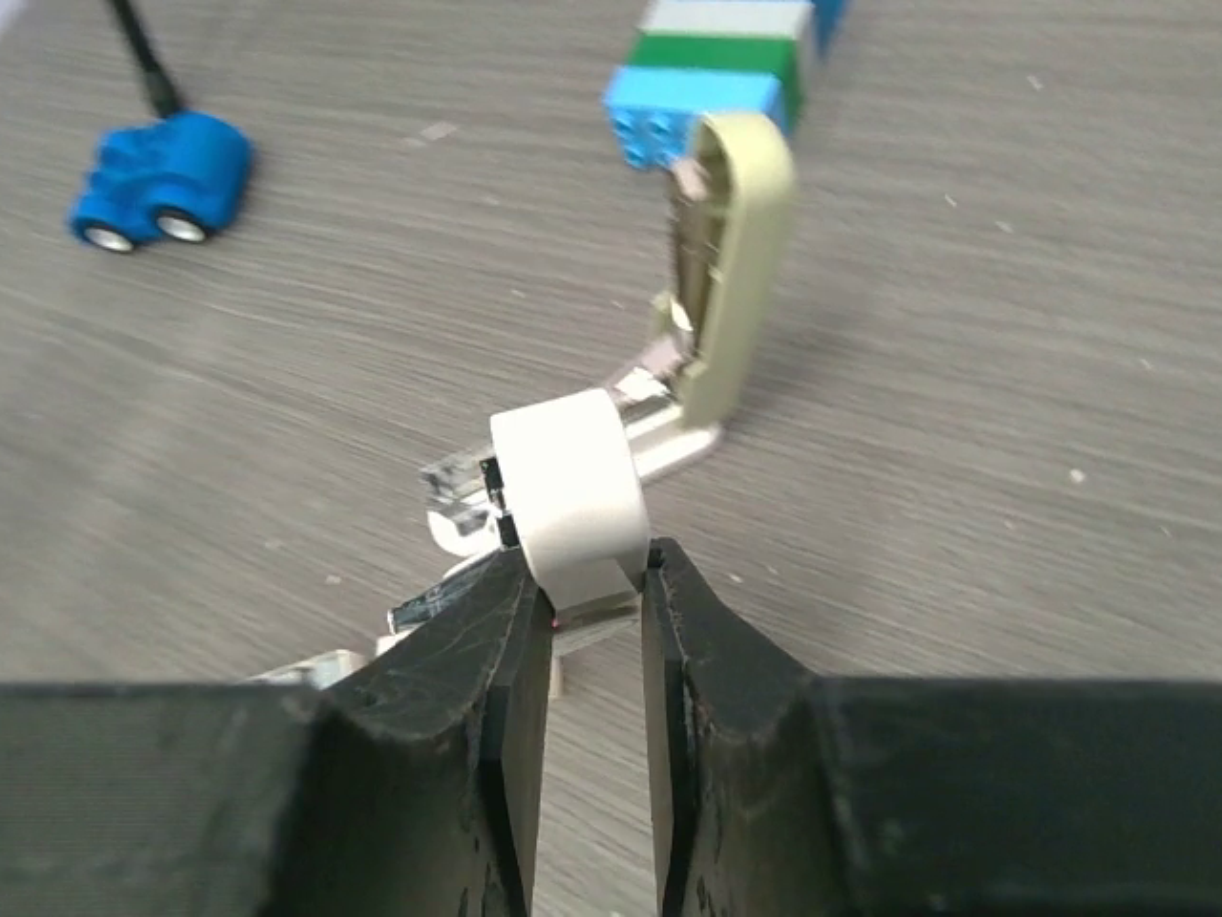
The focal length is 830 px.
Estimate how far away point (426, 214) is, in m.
0.365
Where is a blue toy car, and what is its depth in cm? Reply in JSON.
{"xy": [167, 180], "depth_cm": 38.3}
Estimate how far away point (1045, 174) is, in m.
0.278
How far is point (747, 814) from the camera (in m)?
0.052
